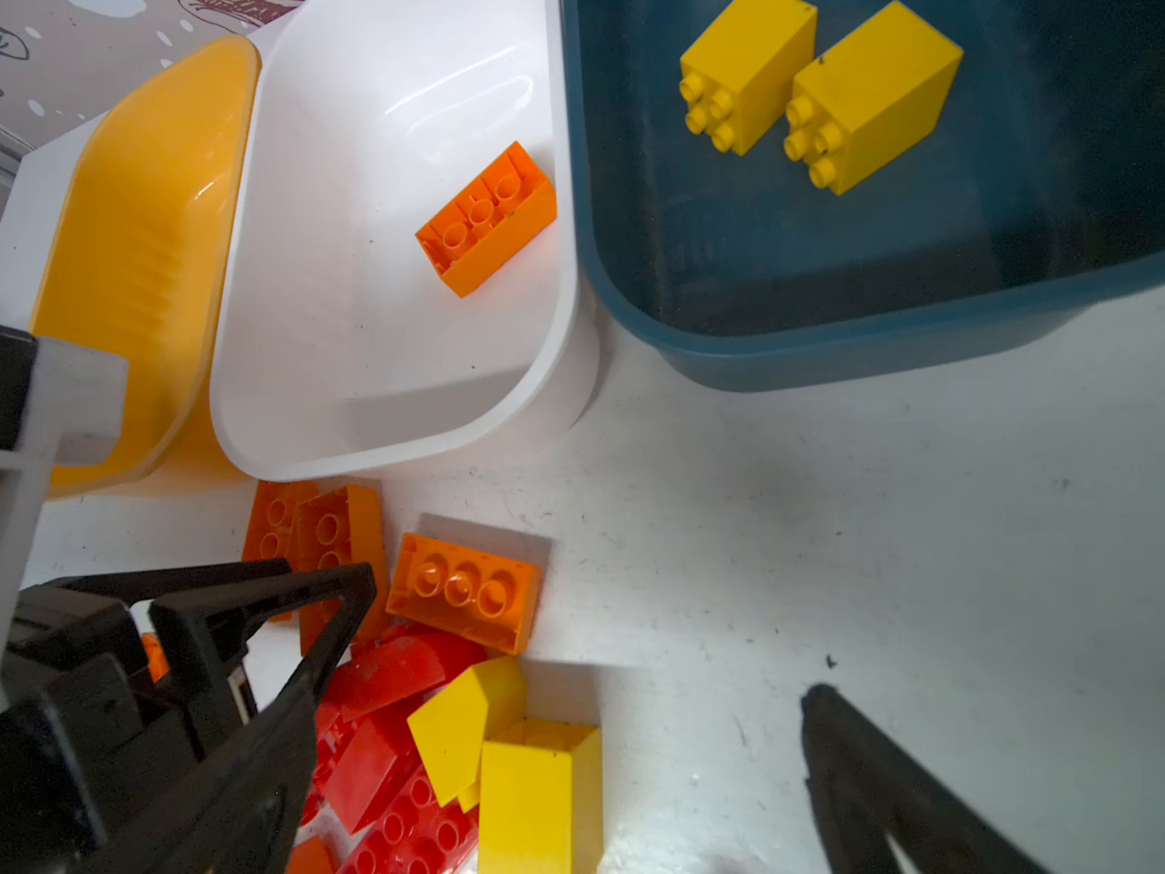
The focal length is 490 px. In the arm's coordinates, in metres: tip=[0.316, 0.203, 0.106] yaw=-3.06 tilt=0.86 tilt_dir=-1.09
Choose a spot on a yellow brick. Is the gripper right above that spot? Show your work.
Yellow brick: at (869, 95)
Going straight down, the gripper lands at: (661, 656)
Offset right in the image ≈ 0.089 m
Offset up in the image ≈ 0.167 m
Image right, in the arm's axes = (cos(yaw), sin(yaw)) = (cos(-3.06), sin(-3.06)) = (-0.997, -0.082)
Image up, in the arm's axes = (-sin(yaw), cos(yaw)) = (0.082, -0.997)
Move = offset right × image right + offset up × image up = 0.089 × (-0.997, -0.082) + 0.167 × (0.082, -0.997) = (-0.075, -0.174) m
Goal = tip + move = (0.316, 0.203) + (-0.075, -0.174) = (0.241, 0.029) m
Length of the move = √((-0.075)² + (-0.174)²) = 0.189 m
Lined up (within 0.02 m)? 0.189 ≥ 0.02, so no
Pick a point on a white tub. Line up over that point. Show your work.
White tub: at (369, 371)
Going straight down, the gripper lands at: (661, 656)
Offset right in the image ≈ -0.144 m
Offset up in the image ≈ 0.125 m
Image right, in the arm's axes = (cos(yaw), sin(yaw)) = (cos(-3.06), sin(-3.06)) = (-0.997, -0.082)
Image up, in the arm's axes = (-sin(yaw), cos(yaw)) = (0.082, -0.997)
Move = offset right × image right + offset up × image up = -0.144 × (-0.997, -0.082) + 0.125 × (0.082, -0.997) = (0.154, -0.113) m
Goal = tip + move = (0.316, 0.203) + (0.154, -0.113) = (0.470, 0.090) m
Length of the move = √(0.154² + (-0.113)²) = 0.191 m
Lined up before the move (within 0.02 m)? 0.191 ≥ 0.02, so no
